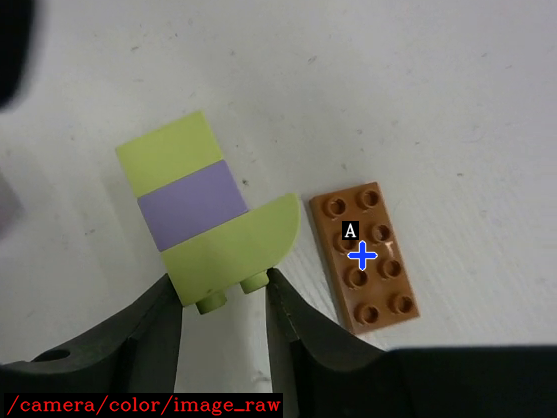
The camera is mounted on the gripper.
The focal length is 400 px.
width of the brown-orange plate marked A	3.3 centimeters
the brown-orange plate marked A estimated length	6.3 centimeters
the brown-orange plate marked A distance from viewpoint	17.4 centimeters
